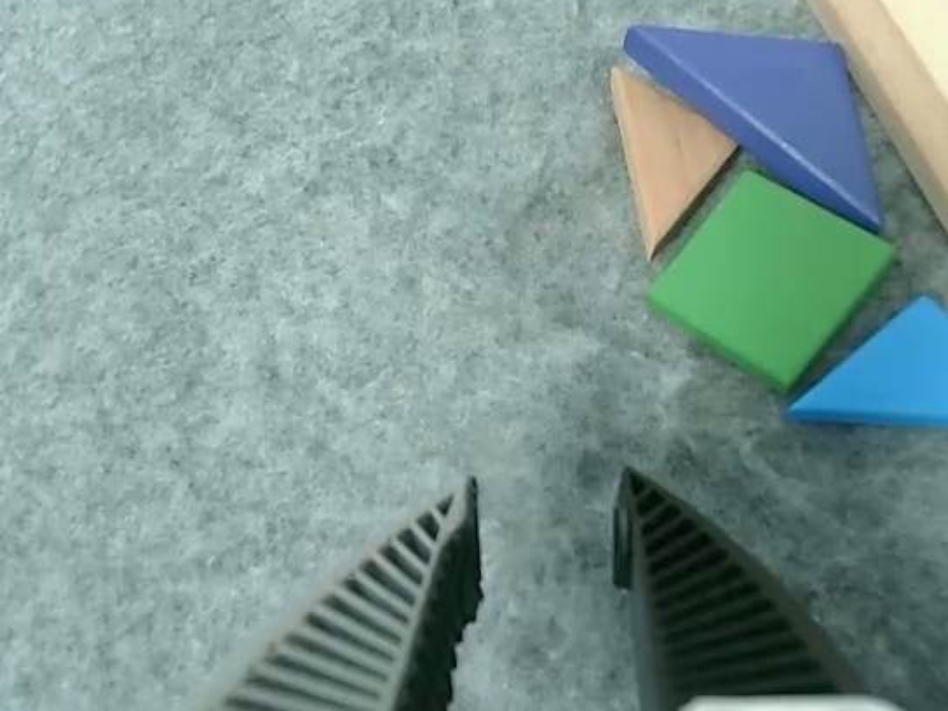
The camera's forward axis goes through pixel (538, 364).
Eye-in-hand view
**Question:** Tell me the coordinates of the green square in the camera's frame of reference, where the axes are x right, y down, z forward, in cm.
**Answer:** (4.3, -1.6, 14.9)

